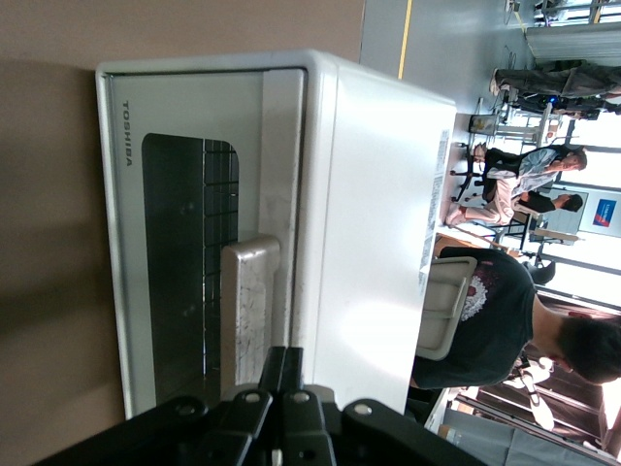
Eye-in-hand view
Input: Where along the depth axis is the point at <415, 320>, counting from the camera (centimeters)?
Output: 34.5 centimeters.
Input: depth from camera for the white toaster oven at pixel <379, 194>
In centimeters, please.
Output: Roughly 21.9 centimeters from the viewpoint.
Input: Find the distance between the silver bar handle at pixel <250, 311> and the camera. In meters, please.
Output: 0.170 meters.
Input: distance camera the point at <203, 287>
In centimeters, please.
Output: It's about 35.6 centimeters away.
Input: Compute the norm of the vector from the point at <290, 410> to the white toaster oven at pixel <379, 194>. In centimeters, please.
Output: It's about 14.4 centimeters.
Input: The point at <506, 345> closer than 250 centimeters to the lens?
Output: Yes
